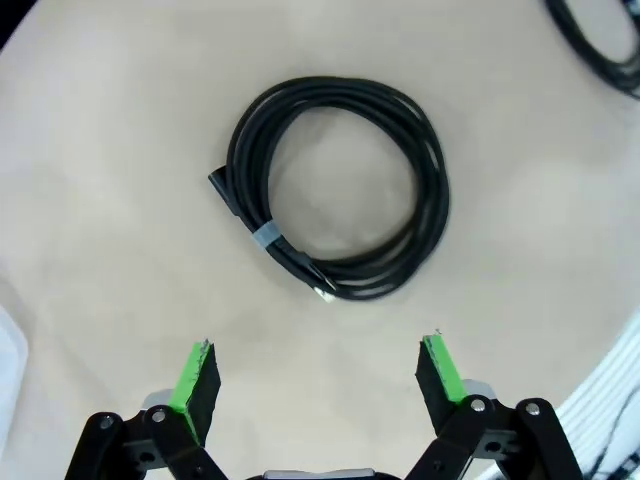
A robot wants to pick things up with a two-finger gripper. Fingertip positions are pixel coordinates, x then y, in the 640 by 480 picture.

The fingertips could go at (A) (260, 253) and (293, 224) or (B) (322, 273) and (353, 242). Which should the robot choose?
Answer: A

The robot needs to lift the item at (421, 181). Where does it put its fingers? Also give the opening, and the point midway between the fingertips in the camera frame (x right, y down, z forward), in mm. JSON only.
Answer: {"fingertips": [[313, 60], [334, 131]], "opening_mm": 49, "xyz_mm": [3, -95, 214]}

